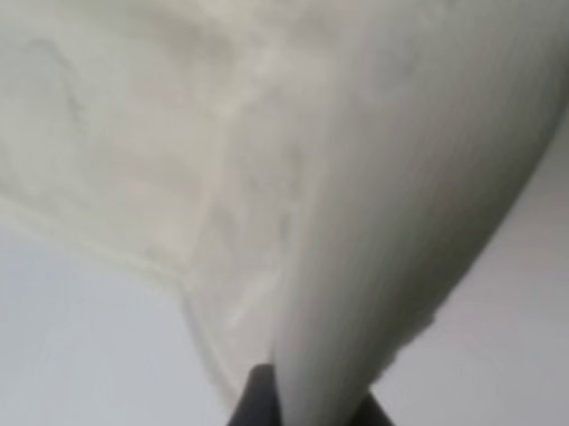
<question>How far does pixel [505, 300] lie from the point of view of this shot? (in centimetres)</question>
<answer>18.0 cm.</answer>
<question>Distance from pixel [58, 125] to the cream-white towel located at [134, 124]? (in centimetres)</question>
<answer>2.5 cm.</answer>
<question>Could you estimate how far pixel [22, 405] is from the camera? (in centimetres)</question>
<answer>22.6 cm.</answer>
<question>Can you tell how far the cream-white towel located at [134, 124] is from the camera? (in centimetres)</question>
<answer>20.0 cm.</answer>
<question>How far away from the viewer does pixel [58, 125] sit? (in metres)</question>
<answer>0.206 m.</answer>
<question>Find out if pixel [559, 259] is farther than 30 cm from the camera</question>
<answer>No.</answer>
